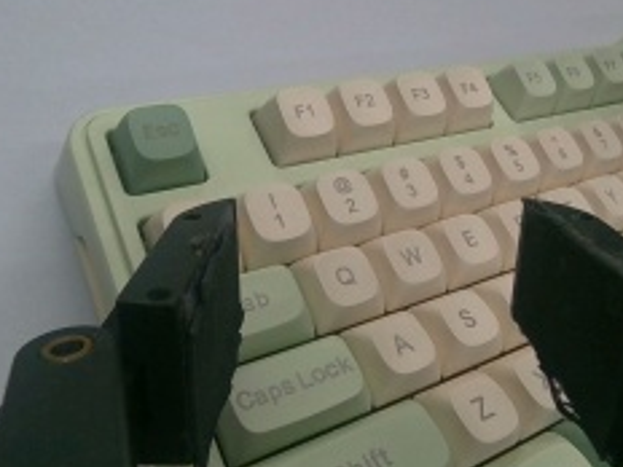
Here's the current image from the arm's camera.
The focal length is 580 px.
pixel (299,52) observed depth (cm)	23.1
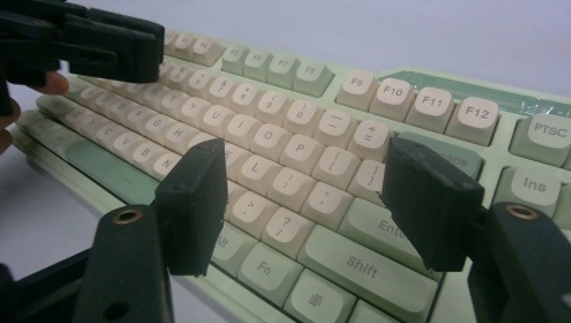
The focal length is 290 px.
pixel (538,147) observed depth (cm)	11.6
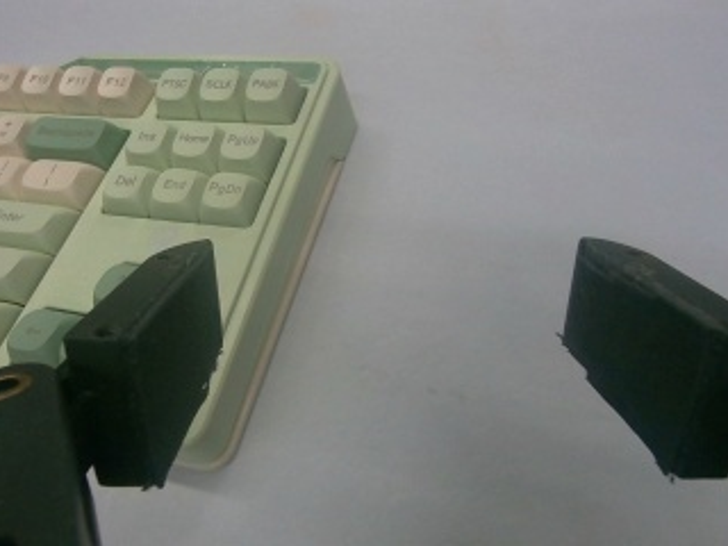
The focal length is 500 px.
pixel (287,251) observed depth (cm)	16.3
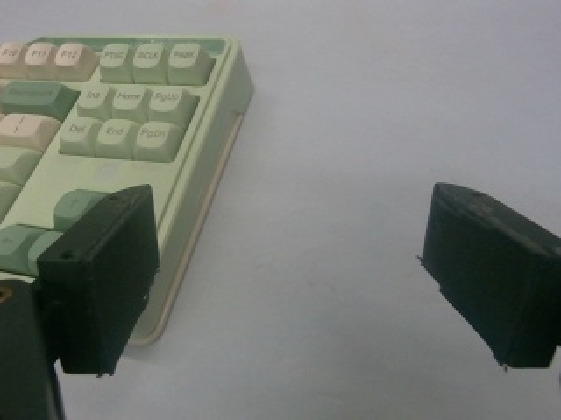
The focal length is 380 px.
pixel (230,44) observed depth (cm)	19.2
